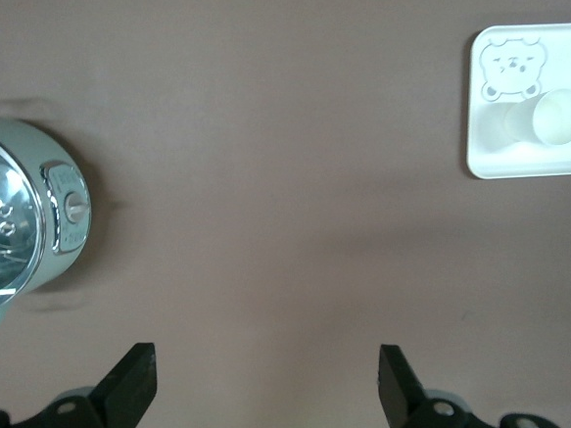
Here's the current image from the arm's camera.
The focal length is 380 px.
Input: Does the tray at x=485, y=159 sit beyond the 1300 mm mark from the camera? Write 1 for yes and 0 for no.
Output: 0
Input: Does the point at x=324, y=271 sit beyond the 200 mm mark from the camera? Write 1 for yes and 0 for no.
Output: 1
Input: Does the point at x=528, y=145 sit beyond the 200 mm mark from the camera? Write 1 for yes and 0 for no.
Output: 1
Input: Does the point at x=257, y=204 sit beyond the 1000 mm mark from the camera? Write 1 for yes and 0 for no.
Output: 0
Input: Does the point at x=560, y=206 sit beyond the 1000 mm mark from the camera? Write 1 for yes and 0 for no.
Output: 0
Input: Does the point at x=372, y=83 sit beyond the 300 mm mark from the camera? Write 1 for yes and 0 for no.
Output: 1
